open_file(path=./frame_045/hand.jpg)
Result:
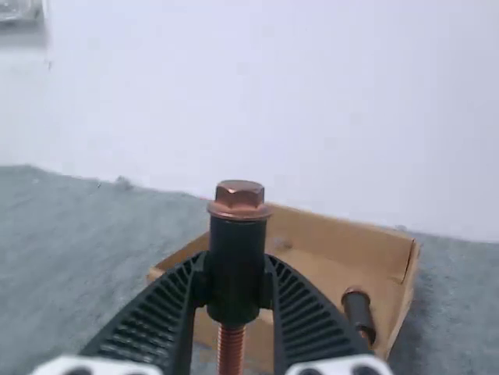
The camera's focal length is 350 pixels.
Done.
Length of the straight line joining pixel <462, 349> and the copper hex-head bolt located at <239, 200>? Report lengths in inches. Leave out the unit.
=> 8.4
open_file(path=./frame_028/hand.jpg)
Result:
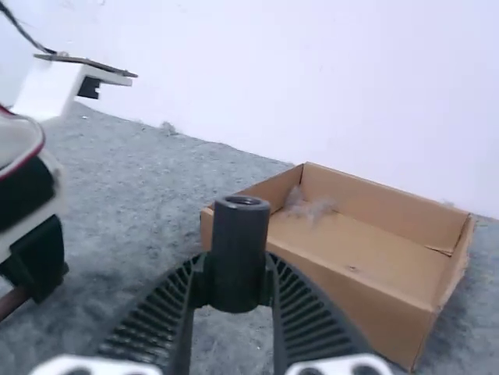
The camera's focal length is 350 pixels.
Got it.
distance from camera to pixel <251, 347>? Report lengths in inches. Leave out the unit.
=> 7.7
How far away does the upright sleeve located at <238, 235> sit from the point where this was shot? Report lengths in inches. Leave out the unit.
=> 4.4
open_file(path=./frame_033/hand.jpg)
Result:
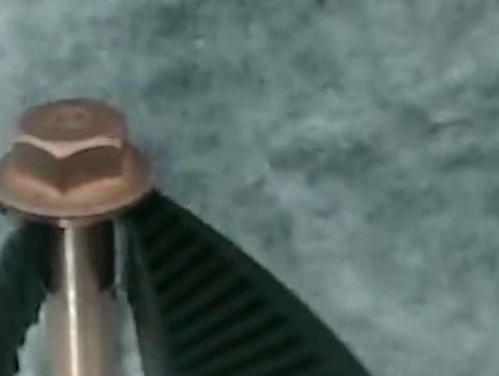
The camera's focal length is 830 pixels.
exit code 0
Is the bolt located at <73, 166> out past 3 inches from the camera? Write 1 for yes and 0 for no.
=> 1
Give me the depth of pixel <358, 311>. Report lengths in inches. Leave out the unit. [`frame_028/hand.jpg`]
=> 7.6
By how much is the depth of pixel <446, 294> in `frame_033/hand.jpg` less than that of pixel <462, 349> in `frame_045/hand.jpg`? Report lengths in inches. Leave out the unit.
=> 3.6
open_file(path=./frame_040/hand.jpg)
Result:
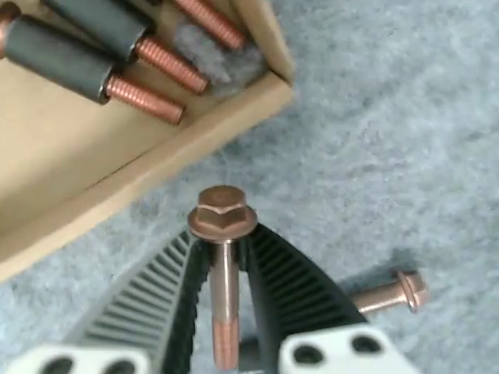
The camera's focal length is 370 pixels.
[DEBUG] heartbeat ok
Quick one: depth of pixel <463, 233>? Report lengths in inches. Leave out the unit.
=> 6.3
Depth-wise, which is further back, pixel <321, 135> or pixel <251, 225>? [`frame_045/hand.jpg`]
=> pixel <321, 135>
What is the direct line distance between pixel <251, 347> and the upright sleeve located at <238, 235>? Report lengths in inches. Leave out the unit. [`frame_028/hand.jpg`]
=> 4.4
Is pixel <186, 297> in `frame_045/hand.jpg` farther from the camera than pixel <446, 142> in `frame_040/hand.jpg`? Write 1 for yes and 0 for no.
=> 0
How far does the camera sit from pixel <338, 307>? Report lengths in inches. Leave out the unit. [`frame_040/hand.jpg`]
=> 3.4
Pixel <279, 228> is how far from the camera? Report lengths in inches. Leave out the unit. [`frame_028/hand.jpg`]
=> 12.5
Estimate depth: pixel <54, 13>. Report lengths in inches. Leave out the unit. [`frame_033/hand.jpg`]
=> 4.6
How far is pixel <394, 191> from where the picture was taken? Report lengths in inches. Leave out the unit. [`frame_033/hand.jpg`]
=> 5.3
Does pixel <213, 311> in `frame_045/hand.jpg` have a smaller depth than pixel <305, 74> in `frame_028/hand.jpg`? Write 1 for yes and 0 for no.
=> 1
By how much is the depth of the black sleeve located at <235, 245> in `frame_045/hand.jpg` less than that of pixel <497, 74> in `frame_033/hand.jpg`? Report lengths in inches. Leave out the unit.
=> 0.8
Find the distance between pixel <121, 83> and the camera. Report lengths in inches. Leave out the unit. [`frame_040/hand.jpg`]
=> 5.3
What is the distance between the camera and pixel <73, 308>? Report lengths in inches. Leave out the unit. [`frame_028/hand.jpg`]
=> 8.4
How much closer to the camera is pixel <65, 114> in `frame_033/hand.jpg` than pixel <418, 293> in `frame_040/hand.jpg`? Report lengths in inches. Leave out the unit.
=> 2.0
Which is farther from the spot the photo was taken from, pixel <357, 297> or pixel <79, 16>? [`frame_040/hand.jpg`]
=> pixel <357, 297>
